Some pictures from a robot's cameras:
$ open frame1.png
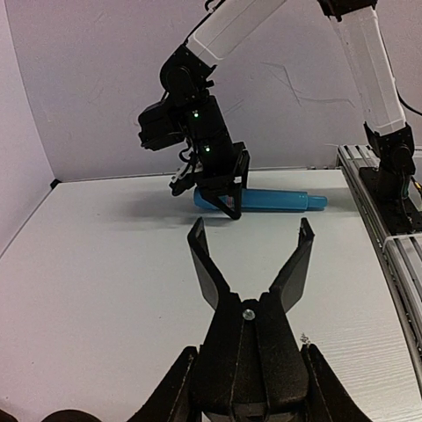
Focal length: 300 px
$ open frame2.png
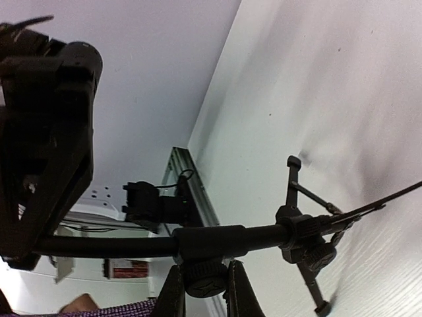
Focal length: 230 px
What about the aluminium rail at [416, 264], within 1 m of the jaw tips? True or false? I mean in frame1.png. True
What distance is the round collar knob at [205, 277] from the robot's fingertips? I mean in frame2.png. The round collar knob at [205, 277] is located 0.005 m from the end effector's fingertips.
